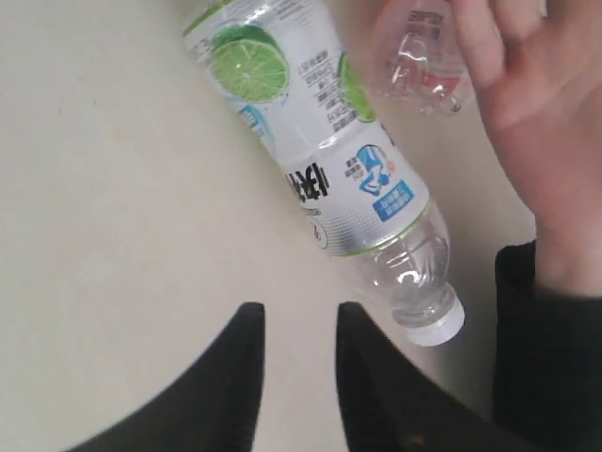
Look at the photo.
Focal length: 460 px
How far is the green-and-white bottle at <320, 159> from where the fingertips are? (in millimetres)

Approximately 119 millimetres.

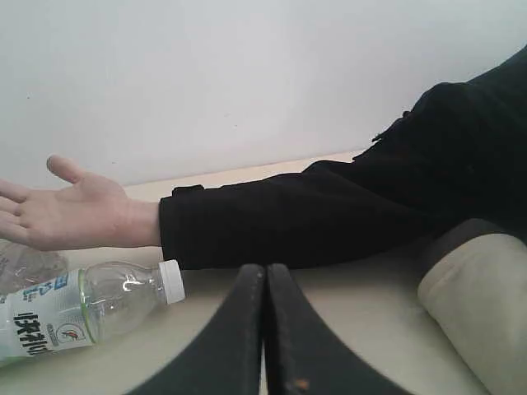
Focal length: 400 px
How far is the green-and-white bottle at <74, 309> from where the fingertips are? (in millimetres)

Approximately 283 millimetres.

